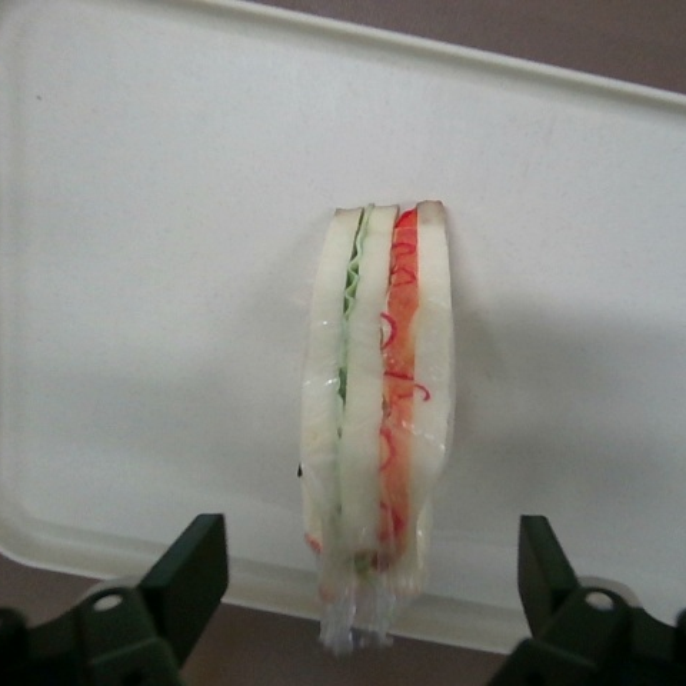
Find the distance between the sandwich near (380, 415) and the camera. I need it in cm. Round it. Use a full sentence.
From the lens, the sandwich near (380, 415) is about 17 centimeters away.
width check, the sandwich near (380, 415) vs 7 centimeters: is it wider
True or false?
False
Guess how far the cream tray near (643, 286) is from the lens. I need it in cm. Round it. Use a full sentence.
In this image, the depth of the cream tray near (643, 286) is roughly 24 centimeters.
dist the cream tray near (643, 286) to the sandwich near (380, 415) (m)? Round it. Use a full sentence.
The real-world distance between the cream tray near (643, 286) and the sandwich near (380, 415) is approximately 0.14 meters.
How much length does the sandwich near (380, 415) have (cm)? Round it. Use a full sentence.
In real life, the sandwich near (380, 415) is about 16 centimeters long.
